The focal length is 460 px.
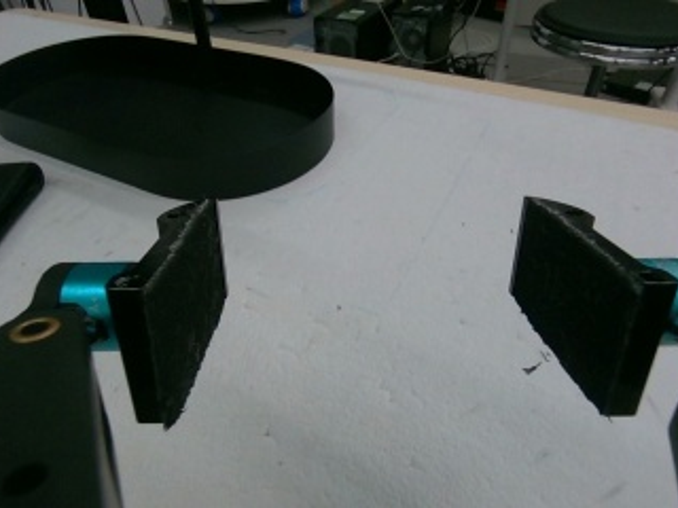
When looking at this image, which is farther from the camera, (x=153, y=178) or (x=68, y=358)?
(x=153, y=178)

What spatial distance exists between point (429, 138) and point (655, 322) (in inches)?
10.48

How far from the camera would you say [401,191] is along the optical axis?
0.279 meters

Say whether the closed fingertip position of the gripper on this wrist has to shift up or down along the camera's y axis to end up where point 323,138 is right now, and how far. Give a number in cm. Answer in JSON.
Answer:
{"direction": "up", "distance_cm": 8.3}

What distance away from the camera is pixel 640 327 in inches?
3.01

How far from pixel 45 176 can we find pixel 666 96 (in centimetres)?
185.0

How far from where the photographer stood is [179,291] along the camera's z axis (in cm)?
8.8

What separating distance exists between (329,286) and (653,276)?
0.157 metres

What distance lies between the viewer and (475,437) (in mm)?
166

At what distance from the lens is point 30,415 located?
0.054m

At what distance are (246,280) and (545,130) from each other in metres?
0.241

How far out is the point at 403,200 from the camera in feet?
0.891

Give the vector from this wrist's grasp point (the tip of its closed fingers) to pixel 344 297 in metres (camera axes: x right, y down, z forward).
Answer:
(-0.005, 0.012, 0.104)

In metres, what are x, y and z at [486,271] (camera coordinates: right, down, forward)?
(0.072, 0.009, 0.227)

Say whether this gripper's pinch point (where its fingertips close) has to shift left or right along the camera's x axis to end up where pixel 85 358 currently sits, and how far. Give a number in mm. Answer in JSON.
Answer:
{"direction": "left", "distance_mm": 43}

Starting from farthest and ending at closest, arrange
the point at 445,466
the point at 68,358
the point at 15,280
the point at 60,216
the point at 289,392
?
1. the point at 60,216
2. the point at 15,280
3. the point at 289,392
4. the point at 445,466
5. the point at 68,358

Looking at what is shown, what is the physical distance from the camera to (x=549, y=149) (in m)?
0.310

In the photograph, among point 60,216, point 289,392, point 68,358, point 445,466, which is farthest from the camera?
point 60,216

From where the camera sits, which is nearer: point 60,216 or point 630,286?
point 630,286

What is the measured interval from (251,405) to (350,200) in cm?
13.8

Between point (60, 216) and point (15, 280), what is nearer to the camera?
point (15, 280)

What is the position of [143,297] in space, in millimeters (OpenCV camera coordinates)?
(-32, 7, 74)

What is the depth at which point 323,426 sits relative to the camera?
0.557 ft

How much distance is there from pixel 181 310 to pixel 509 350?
0.487 feet

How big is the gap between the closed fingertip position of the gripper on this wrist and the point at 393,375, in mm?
85

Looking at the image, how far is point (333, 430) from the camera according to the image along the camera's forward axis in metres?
0.168

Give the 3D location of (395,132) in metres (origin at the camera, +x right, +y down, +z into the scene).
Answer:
(0.040, -0.088, 0.332)
